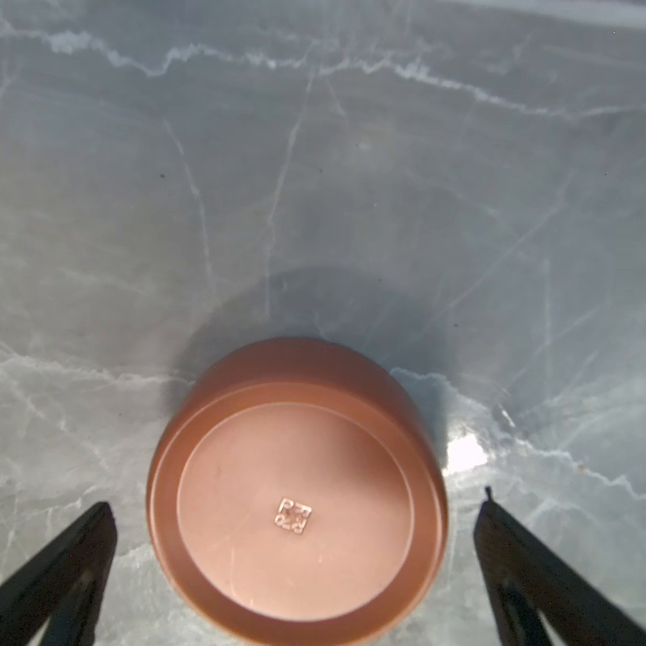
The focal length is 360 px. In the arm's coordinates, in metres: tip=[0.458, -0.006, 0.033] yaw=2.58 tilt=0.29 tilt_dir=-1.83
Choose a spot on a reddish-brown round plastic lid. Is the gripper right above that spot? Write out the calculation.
Reddish-brown round plastic lid: pixel (296, 492)
Where the gripper would land: (298, 513)
Offset right in the picture: about -0.001 m
Offset up in the picture: about 0.005 m
Picture right, in the arm's axes = (cos(yaw), sin(yaw)) = (cos(2.58), sin(2.58)) = (-0.846, 0.533)
Picture up, in the arm's axes = (-sin(yaw), cos(yaw)) = (-0.533, -0.846)
Move = offset right * picture right + offset up * picture up = -0.001 * (-0.846, 0.533) + 0.005 * (-0.533, -0.846) = (-0.002, -0.005) m
Goal = tip + move = (0.458, -0.006) + (-0.002, -0.005) = (0.456, -0.011) m
Length of the move = sqrt((-0.002)^2 + (-0.005)^2) = 0.005 m
Lined up (within 0.02 m)? 0.005 < 0.02, so yes
